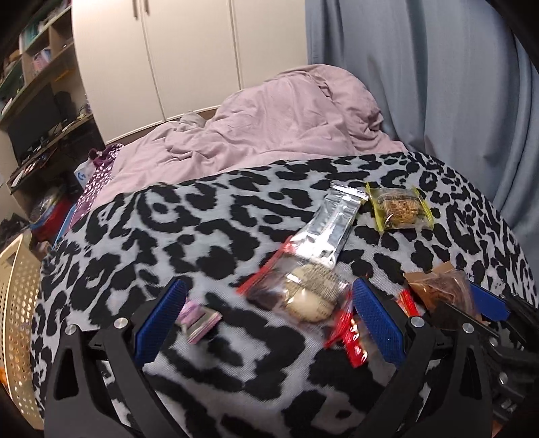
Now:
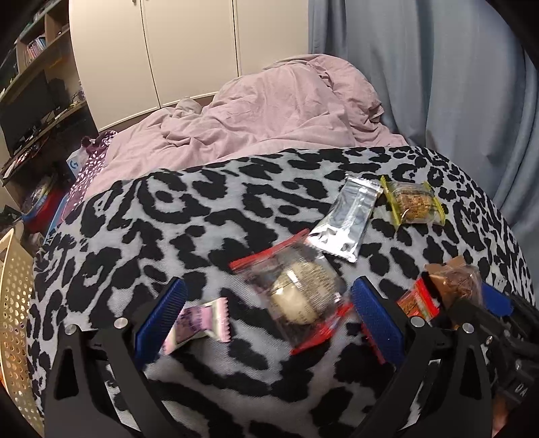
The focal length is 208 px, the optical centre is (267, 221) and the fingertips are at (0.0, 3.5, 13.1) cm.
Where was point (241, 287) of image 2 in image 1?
[225, 290]
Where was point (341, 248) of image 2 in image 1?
[319, 255]
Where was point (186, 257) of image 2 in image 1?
[177, 263]
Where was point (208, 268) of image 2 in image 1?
[196, 272]
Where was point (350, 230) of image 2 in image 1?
[329, 237]
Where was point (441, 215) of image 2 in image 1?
[429, 219]
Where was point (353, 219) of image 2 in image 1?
[333, 226]
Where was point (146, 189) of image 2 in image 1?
[144, 201]
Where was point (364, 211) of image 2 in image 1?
[345, 218]
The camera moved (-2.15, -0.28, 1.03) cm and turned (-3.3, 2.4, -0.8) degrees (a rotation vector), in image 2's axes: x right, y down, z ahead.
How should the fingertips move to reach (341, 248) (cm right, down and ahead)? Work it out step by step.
In image 1: (319, 255)
Lens distortion: small
Corrected for the turn = (319, 255) rotated by (3.3, -2.4, 0.8) degrees = (309, 243)
Shift in x = 309 − 341 = -32 px
Pixels from centre = 309 − 267 = 42 px
Depth = (focal length × move right − pixels from centre × move ahead) / shift = (208 × (-2.15) − 42 × 1.03) / (-32) = (-447.2 − 43.26) / (-32) = -490.46 / (-32) = 15.3 cm
Right of the camera ≈ 5.7 cm
Down from the camera ≈ 2.1 cm
Offset = (right, down, depth) − fingertips = (5.7, 2.1, 15.3) − (0.0, 3.5, 13.1) = (5.7, -1.4, 2.2) cm
Would the fingertips close on that exact spot? no
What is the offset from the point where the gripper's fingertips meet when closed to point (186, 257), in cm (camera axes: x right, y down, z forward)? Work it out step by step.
In image 1: (177, 263)
Lens distortion: too large to triangulate
Depth ≈ 15.0 cm
Right of the camera ≈ -6.2 cm
Down from the camera ≈ 2.8 cm
Offset = (right, down, depth) − fingertips = (-6.2, 2.8, 15.0) − (0.0, 3.5, 13.1) = (-6.2, -0.7, 1.9) cm
Would the fingertips close on that exact spot? no
